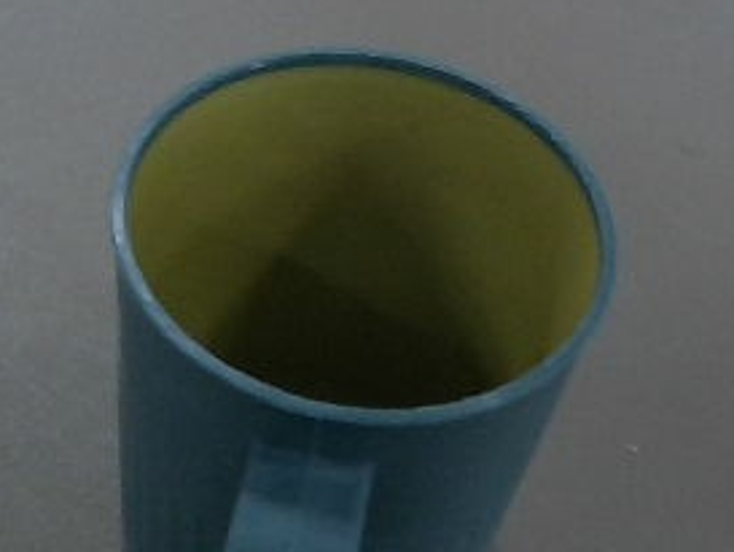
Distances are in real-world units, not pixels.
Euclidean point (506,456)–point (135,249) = 0.07 meters.
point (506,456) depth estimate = 0.20 meters.
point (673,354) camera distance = 0.32 meters.
